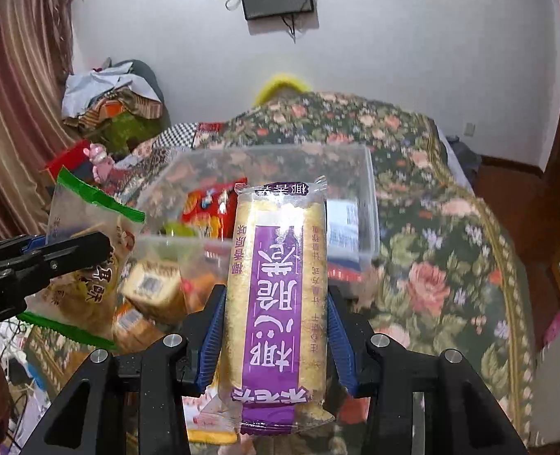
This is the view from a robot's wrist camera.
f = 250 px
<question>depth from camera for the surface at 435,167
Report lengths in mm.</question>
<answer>In this image, the depth of the surface at 435,167 is roughly 488 millimetres.</answer>
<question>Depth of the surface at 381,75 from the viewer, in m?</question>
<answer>From where the picture was taken, the surface at 381,75 is about 1.26 metres away.</answer>
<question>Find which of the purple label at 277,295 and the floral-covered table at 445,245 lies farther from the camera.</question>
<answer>For the purple label at 277,295 versus the floral-covered table at 445,245, the deeper object is the floral-covered table.</answer>
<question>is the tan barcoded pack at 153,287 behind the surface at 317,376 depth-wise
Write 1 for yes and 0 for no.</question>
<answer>1</answer>
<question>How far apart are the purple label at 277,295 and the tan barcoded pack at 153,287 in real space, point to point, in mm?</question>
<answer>Going straight from the purple label at 277,295 to the tan barcoded pack at 153,287 covers 178 millimetres.</answer>
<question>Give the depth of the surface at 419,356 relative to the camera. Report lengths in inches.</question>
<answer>The camera is separated from the surface at 419,356 by 3 inches.</answer>
